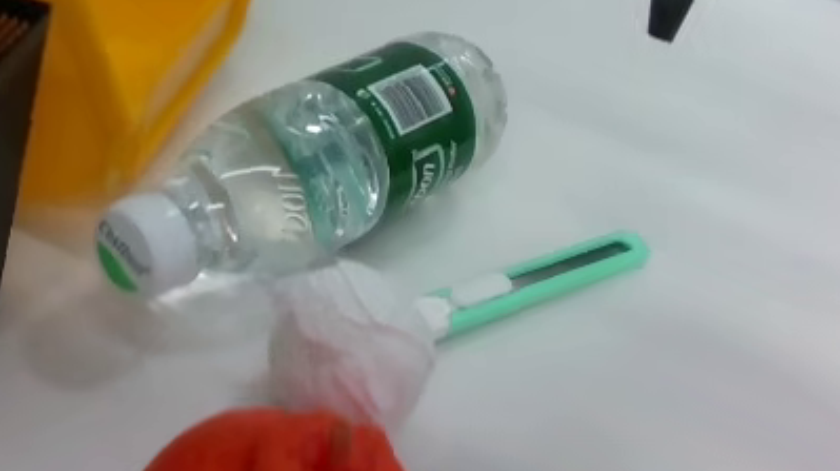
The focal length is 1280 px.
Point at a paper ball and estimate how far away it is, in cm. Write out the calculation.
Position in the image: (350, 343)
Opposite edges: (274, 326), (433, 356)
Size in the image = √((433 − 274)² + (356 − 326)²) = 162 px
Physical size ≈ 4.8 cm
Distance from the camera = focal length × physical size / size in the image = 1280 × 4.8 / 162 = 37.9 cm
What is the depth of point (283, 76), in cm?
55.8
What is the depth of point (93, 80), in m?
0.397
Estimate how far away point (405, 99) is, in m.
0.456
